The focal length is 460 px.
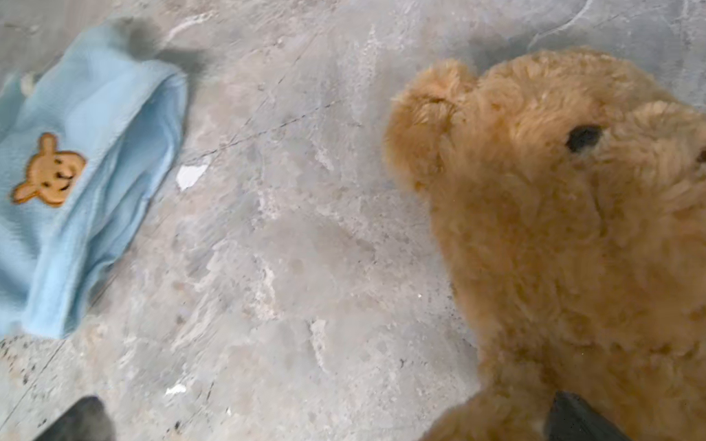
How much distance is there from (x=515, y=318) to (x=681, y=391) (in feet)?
0.157

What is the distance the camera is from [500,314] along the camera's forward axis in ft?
0.579

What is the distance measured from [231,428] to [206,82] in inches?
7.57

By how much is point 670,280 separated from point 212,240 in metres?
0.214

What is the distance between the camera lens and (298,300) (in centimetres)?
25.3

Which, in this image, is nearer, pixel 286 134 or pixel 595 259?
pixel 595 259

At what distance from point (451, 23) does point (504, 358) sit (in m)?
0.187

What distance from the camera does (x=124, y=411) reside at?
25.5 centimetres

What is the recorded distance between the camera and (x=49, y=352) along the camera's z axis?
27.0 centimetres

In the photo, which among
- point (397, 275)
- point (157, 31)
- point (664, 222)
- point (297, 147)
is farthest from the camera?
point (157, 31)

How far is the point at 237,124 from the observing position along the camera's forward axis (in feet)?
0.927

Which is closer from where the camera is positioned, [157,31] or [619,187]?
[619,187]

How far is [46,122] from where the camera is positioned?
260mm

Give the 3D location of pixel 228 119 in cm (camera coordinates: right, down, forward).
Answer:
(-7.9, -6.0, 28.4)

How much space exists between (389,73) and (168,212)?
0.509 feet

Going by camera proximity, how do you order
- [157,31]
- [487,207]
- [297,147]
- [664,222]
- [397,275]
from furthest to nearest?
[157,31], [297,147], [397,275], [487,207], [664,222]

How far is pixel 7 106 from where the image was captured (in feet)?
0.852

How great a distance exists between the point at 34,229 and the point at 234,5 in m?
0.182

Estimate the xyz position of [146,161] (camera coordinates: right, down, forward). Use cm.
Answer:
(-12.4, -3.4, 27.0)

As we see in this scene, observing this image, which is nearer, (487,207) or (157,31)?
(487,207)

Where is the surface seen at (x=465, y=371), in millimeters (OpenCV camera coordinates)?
(52, 65, 234)

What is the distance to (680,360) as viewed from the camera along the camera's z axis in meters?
0.155

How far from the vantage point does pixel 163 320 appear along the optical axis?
263mm
